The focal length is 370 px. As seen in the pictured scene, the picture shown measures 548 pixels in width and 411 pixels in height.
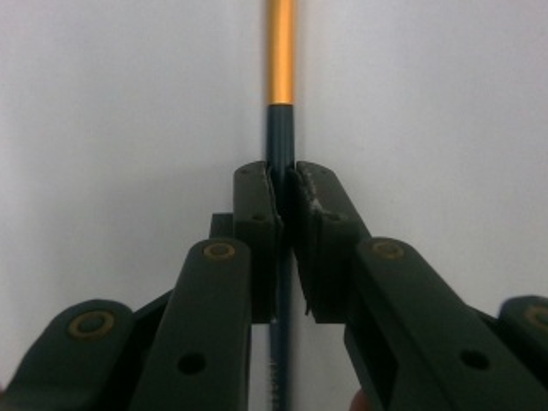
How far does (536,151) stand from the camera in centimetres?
11.2

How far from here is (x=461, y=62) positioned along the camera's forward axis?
10.8cm

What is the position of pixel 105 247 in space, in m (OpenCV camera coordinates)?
(-0.050, 0.012, 0.107)

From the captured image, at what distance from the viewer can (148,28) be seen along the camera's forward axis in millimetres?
102

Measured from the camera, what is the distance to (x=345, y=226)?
2.95 inches

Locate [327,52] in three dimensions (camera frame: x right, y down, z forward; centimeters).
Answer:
(1.5, -4.3, 10.6)

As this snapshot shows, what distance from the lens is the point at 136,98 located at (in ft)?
0.341

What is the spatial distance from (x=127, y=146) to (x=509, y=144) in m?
0.111

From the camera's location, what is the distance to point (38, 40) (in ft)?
0.331

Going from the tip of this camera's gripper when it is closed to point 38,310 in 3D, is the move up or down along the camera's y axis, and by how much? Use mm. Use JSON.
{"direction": "down", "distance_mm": 23}

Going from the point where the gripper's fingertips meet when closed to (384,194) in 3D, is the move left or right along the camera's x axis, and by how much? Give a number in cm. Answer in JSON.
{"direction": "right", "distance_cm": 2.9}

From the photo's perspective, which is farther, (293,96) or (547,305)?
(293,96)

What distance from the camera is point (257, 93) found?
0.106m

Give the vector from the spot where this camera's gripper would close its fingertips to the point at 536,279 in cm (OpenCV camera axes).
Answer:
(7.6, 1.4, 0.2)

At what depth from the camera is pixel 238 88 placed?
105mm

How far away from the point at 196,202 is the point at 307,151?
35 mm

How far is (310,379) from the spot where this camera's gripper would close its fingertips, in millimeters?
45

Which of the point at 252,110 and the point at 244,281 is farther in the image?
the point at 252,110

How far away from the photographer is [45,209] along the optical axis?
105 millimetres

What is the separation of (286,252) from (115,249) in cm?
5.1

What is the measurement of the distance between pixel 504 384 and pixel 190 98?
0.094 meters

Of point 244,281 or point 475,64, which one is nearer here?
point 244,281

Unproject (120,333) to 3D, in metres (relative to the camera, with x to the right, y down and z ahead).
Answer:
(-0.024, 0.020, 0.056)

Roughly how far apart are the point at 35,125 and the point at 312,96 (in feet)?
0.263
